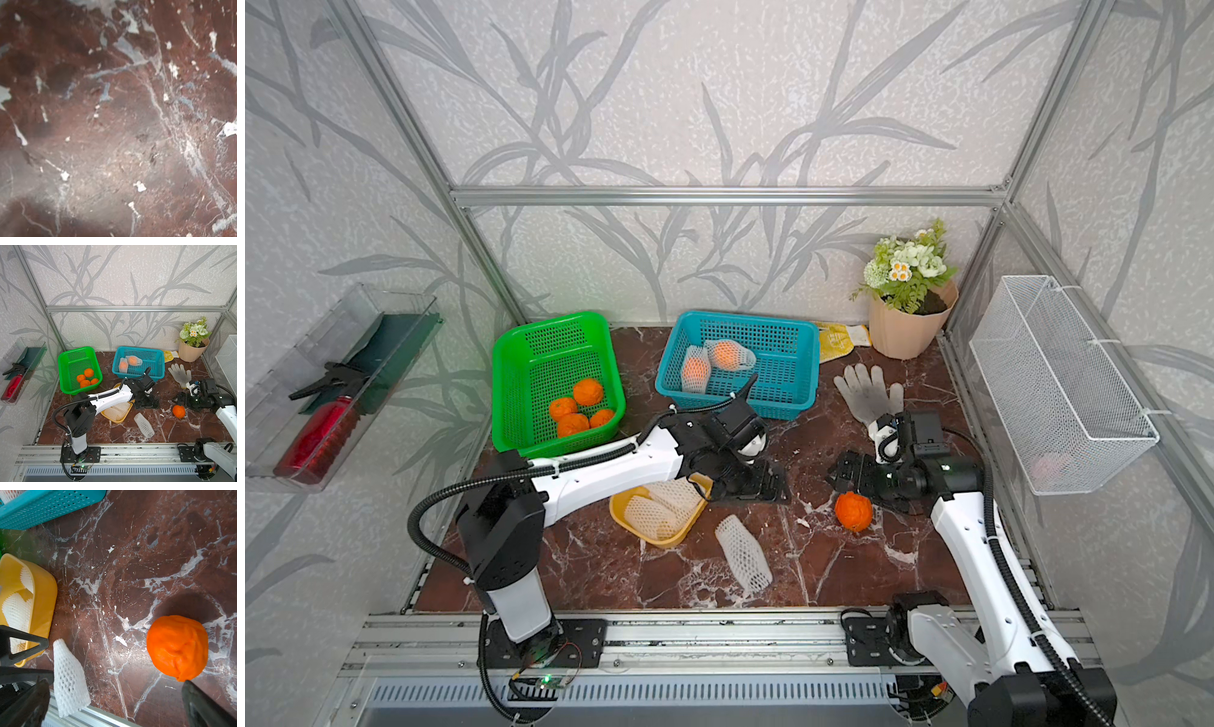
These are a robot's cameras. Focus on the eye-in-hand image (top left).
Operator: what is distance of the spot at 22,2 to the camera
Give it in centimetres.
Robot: around 14.5 cm
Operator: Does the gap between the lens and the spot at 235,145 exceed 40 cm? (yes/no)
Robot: no
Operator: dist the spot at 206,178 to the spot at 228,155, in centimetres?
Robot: around 2.2 cm
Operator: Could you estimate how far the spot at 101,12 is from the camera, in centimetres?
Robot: around 15.1 cm
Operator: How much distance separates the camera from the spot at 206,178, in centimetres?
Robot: around 18.7 cm
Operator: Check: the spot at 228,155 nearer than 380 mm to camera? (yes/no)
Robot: yes
